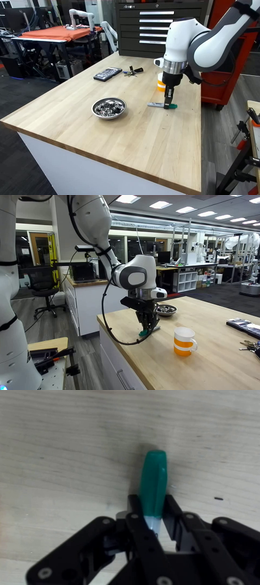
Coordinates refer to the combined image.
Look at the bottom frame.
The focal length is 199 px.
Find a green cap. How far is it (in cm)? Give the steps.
Position in the image: (154, 479)
Edges: (149, 515), (158, 450)
Size in the image = √((158 - 149)² + (515 - 450)²) = 66 px
Physical size ≈ 5.1 cm
Depth = focal length × physical size / size in the image = 199 × 5.1 / 66 = 15.4 cm
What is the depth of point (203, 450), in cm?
15.6
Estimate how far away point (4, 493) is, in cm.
17.2
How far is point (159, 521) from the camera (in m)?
0.161
